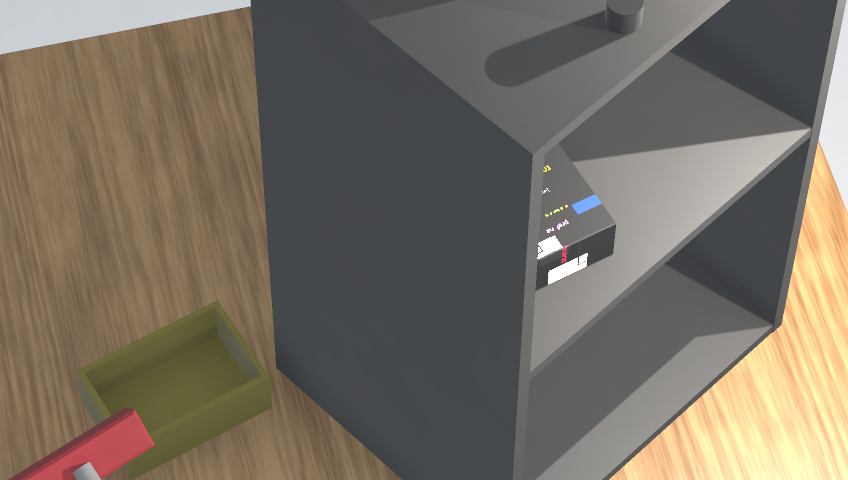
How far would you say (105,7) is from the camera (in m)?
3.463

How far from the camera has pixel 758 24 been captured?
1.942 meters

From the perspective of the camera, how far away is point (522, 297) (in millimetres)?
1777

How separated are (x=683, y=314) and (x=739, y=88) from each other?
9.89 inches

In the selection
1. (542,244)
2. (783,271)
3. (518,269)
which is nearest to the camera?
(518,269)

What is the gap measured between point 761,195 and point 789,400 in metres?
0.171

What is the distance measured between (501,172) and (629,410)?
484mm

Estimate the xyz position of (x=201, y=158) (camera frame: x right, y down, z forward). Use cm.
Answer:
(-17.2, -6.3, 227.2)

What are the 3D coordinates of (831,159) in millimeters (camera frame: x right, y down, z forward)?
(464, -92, 3347)

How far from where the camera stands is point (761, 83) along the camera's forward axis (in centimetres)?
198.4

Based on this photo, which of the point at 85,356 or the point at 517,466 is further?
the point at 85,356

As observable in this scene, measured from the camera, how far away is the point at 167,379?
215.8 centimetres

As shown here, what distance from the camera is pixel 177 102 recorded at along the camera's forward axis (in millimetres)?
2302

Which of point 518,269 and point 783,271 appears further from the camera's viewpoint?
point 783,271

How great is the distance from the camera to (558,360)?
2.160m

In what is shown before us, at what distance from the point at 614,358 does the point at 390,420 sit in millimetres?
196

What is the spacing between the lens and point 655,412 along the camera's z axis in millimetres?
2136

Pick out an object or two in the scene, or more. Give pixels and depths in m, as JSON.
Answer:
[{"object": "cap", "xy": [624, 15], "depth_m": 1.684}]
